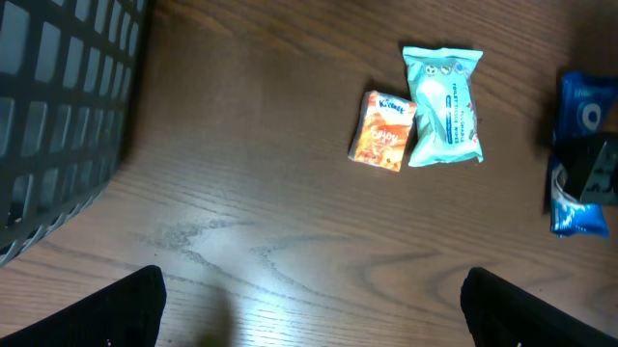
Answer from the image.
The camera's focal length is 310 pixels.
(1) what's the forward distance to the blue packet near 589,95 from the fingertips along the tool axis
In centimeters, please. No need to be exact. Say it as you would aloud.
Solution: Twenty-nine centimetres.
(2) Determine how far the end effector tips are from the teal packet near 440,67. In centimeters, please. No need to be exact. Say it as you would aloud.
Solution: Twenty-nine centimetres.
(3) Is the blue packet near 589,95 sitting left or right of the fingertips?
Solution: Right.
